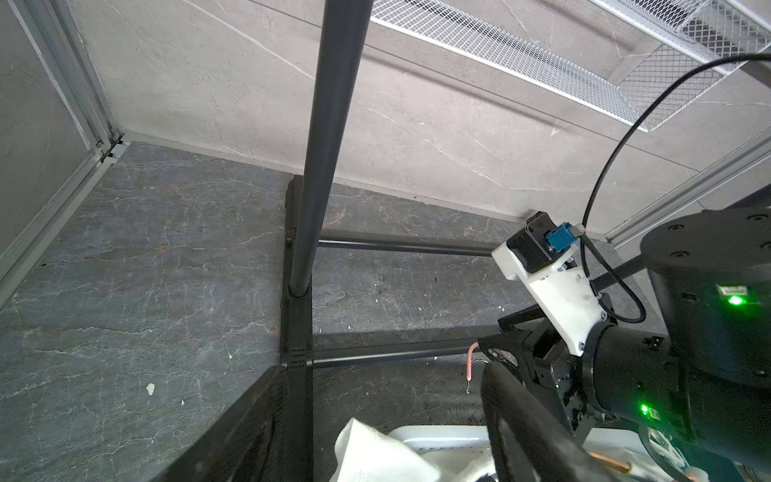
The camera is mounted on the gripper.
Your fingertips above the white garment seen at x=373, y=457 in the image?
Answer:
yes
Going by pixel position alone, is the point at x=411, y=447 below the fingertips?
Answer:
yes
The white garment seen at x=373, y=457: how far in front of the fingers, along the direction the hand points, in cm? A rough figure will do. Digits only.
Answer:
5
